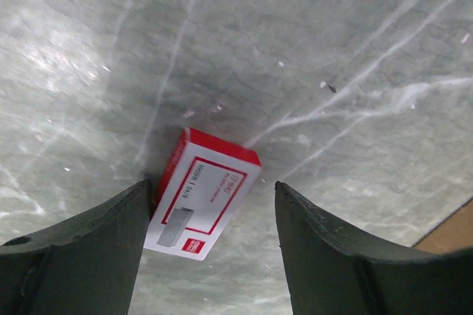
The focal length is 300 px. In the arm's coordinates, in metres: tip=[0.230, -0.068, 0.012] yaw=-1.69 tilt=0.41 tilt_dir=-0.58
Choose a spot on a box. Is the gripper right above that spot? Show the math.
Box: pixel (213, 168)
Spot straight below the gripper: (212, 186)
Offset right in the image: about -0.001 m
Offset up in the image: about 0.017 m
Image right, in the arm's axes = (cos(yaw), sin(yaw)) = (cos(-1.69), sin(-1.69)) = (-0.119, -0.993)
Image up, in the arm's axes = (-sin(yaw), cos(yaw)) = (0.993, -0.119)
Move = offset right * image right + offset up * image up = -0.001 * (-0.119, -0.993) + 0.017 * (0.993, -0.119) = (0.017, -0.001) m
Goal = tip + move = (0.230, -0.068) + (0.017, -0.001) = (0.247, -0.069) m
Length of the move = sqrt(0.017^2 + (-0.001)^2) = 0.017 m
Lined up (within 0.02 m)? 0.017 < 0.02, so yes
